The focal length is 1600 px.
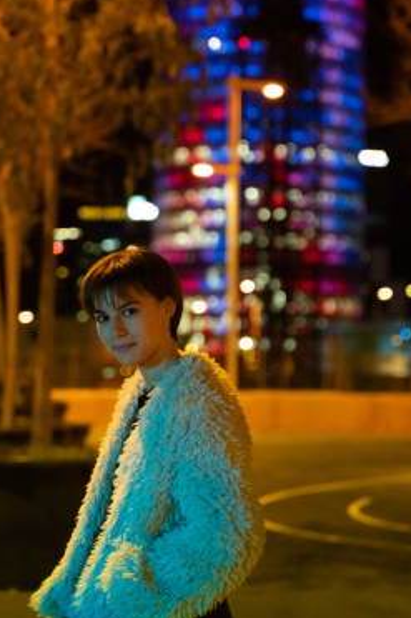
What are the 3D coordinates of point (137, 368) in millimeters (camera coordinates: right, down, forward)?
(-178, 157, 4206)

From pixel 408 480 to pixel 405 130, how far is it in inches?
315

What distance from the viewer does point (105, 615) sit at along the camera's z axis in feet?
12.6

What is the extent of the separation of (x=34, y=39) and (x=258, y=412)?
15662 mm

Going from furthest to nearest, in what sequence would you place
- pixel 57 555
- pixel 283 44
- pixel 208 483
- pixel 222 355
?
pixel 222 355 > pixel 283 44 > pixel 57 555 > pixel 208 483

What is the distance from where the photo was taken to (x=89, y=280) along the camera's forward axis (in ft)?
13.6

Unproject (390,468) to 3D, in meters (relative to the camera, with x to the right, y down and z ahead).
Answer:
(2.30, 1.99, 20.02)

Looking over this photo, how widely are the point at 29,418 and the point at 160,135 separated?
19.4ft

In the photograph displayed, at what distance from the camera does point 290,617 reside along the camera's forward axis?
9.70 meters

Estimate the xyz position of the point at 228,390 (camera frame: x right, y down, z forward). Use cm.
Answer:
(6, 20, 403)

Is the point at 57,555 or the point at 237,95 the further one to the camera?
the point at 237,95

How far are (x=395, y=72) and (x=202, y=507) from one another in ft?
66.6

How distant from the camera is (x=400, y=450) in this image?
23094mm

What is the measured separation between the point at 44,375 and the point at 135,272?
8078 millimetres

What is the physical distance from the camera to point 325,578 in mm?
11240

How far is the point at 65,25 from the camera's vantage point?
12.3 m

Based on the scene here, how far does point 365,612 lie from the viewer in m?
9.93

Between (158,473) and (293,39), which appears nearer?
(158,473)

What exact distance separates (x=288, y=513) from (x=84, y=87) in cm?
482

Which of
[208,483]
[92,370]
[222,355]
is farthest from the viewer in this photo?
[222,355]

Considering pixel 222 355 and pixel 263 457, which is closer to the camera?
pixel 263 457

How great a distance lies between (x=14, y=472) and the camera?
33.9 ft

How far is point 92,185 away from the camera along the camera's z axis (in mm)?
27531
